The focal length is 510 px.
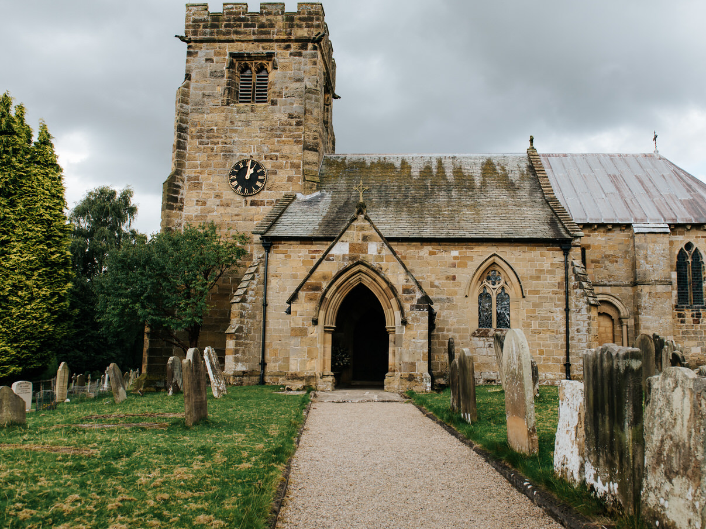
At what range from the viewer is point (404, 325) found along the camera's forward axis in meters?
15.1

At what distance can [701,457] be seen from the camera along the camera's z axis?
349cm

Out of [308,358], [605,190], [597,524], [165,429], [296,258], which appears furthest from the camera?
[605,190]

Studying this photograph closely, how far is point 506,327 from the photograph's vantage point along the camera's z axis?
1786 centimetres

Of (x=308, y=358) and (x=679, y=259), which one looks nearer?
(x=308, y=358)

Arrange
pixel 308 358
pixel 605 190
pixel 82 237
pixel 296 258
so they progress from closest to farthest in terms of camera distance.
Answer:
pixel 308 358 → pixel 296 258 → pixel 605 190 → pixel 82 237

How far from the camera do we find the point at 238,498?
5100 mm

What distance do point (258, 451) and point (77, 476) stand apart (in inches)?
88.0

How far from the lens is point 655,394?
3.86 m

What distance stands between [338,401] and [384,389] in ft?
12.5

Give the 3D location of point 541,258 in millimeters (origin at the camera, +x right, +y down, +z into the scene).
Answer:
(6805, -210, 17833)

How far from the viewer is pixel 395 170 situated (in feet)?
72.2

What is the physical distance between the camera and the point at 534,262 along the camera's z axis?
17.8 metres

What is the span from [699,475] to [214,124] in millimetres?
21975

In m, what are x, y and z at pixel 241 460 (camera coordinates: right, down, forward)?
(-1.43, 2.55, 6.63)

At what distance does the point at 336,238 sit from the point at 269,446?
933 centimetres

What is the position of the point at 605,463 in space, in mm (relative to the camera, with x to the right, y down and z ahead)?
(2357, 1858, 4543)

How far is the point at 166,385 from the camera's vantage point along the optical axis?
61.2 ft

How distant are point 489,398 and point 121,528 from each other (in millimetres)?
10025

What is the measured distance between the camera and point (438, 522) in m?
4.80

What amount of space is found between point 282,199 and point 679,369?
18.1 m

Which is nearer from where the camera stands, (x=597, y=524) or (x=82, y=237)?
(x=597, y=524)

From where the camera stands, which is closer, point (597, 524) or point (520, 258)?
point (597, 524)
